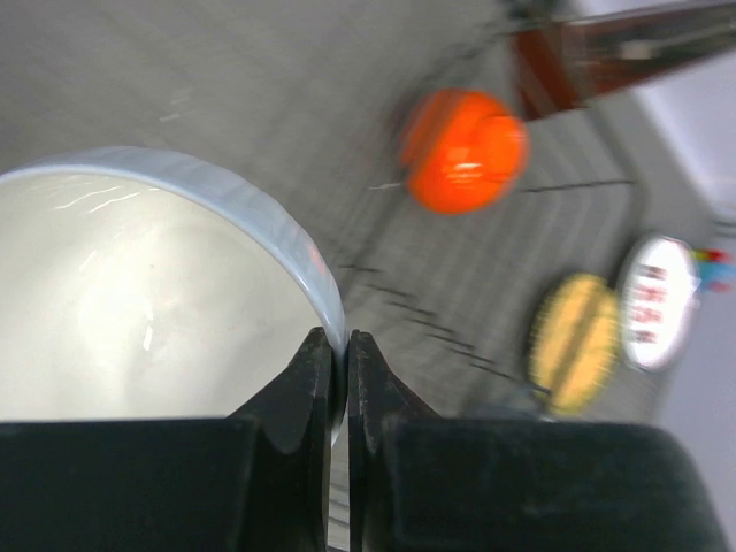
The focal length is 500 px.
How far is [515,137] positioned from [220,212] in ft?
1.157

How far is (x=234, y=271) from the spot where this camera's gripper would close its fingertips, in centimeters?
4.8

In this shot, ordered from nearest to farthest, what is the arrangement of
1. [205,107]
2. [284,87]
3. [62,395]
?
[62,395]
[205,107]
[284,87]

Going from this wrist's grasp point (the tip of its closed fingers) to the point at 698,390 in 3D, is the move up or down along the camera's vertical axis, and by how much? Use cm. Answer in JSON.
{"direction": "down", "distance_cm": 17.0}

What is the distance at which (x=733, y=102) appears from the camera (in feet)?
2.172

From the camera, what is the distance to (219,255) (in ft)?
0.561

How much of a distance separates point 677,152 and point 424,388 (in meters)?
0.582

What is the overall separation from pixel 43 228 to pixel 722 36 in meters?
0.499

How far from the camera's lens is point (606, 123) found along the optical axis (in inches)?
25.71

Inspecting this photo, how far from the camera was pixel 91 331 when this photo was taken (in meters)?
0.172

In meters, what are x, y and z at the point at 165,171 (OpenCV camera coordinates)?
(-0.051, -0.026, 0.123)

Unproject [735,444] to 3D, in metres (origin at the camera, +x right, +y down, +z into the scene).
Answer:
(0.559, 0.257, 0.774)

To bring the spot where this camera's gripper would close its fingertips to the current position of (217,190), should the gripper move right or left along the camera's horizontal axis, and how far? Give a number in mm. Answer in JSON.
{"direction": "left", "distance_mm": 28}

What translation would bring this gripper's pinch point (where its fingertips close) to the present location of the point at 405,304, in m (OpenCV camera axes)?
(0.045, 0.009, 0.333)

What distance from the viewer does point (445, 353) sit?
52.3 centimetres

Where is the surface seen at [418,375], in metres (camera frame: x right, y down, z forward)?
(0.050, 0.100, 0.503)

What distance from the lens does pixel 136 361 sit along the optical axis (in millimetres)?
180

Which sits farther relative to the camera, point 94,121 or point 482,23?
point 482,23

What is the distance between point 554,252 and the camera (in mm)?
616

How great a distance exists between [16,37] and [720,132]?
2.724 feet

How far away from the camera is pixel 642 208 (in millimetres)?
731

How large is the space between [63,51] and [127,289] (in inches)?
8.37

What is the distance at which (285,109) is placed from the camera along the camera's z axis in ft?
1.268

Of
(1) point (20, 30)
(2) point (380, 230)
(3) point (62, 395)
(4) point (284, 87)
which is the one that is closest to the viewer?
(3) point (62, 395)

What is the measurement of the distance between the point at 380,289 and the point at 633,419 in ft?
1.848

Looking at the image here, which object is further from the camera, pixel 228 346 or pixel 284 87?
pixel 284 87

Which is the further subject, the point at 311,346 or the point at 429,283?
the point at 429,283
